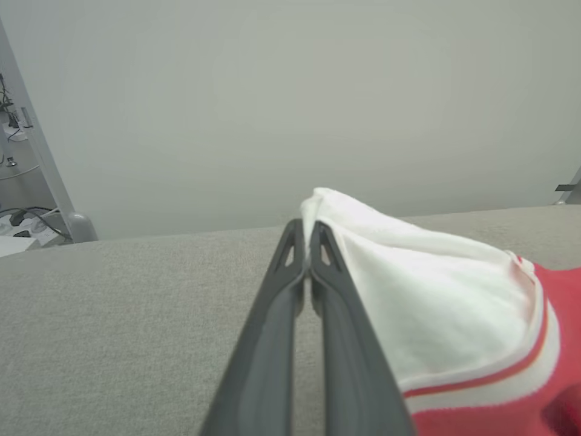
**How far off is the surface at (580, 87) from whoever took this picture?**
about 569 mm

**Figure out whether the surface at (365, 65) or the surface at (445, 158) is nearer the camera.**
the surface at (365, 65)

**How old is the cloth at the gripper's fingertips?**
I can't tell its age from a photo.

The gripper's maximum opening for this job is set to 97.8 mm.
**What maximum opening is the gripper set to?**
97.8 mm

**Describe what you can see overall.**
Two dark gripper fingers reach over a grey surface and meet at a raised fold of white and red cloth. A plain pale panel stands behind the surface, and some cables and small equipment show at the left edge.

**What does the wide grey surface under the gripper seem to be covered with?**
It seems to be covered with a woven or felt-like fabric.

